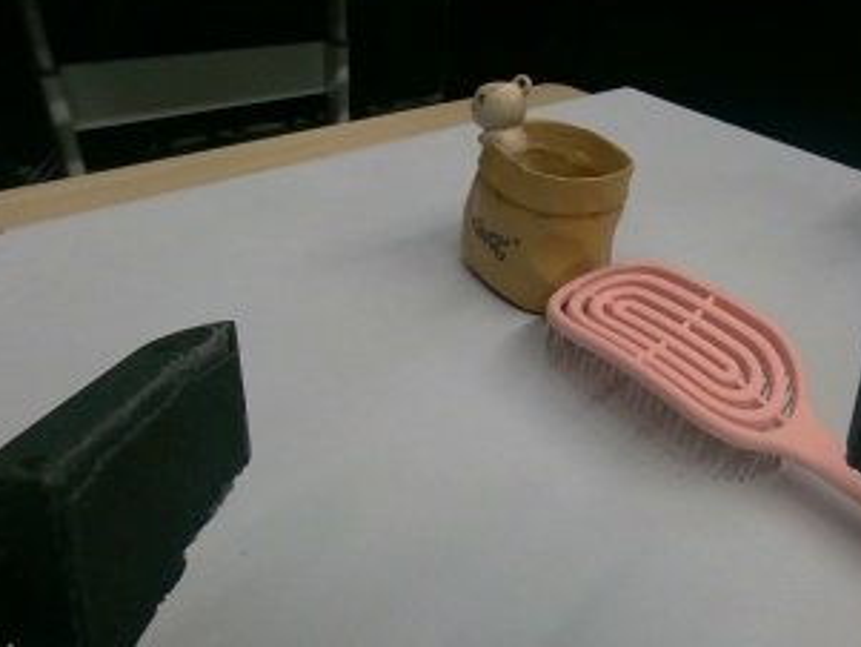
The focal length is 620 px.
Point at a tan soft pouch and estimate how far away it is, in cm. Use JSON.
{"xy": [547, 193], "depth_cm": 28.6}
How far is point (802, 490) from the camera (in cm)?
25.2
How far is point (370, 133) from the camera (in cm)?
56.2
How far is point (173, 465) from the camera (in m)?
0.07
